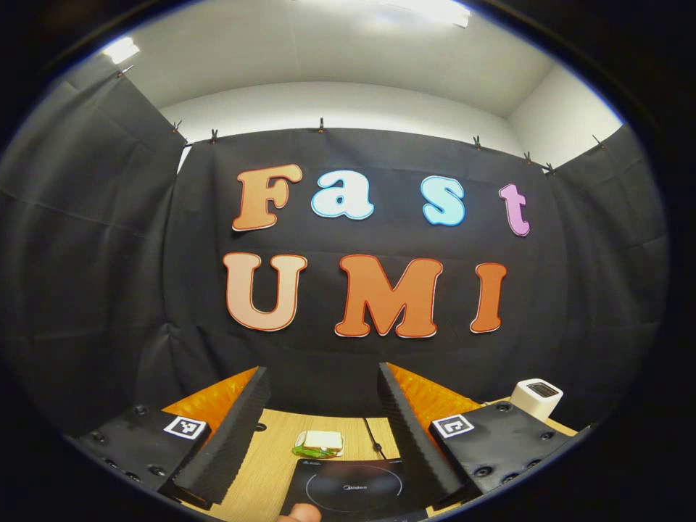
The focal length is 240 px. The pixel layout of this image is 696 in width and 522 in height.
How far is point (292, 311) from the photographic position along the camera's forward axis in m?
0.747

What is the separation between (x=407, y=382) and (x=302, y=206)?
82.2cm

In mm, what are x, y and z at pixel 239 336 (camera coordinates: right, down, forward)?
(-389, 317, 737)

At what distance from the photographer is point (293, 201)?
0.853m

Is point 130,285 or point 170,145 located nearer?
point 130,285

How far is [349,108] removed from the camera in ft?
3.590

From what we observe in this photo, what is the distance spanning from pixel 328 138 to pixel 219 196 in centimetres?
60.5

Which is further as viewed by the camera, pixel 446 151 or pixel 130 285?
pixel 446 151

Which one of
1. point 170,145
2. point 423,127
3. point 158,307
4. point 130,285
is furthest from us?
point 423,127

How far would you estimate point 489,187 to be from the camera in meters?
0.863

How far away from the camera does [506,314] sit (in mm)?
714

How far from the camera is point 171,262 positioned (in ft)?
2.381

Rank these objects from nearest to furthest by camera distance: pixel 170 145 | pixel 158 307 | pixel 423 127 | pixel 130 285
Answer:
pixel 130 285
pixel 158 307
pixel 170 145
pixel 423 127

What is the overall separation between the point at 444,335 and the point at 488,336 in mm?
192

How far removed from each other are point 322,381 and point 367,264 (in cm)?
49.4

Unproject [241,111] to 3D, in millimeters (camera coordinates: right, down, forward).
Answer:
(-656, -1138, 1102)

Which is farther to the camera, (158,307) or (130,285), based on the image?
(158,307)

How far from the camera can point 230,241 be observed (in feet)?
2.668

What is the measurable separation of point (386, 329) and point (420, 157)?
2.723ft

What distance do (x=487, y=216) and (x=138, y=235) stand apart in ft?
4.403

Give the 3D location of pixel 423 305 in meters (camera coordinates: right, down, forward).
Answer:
(0.258, 0.167, 0.738)

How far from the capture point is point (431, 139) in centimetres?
97.3

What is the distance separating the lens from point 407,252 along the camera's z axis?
2.557 ft
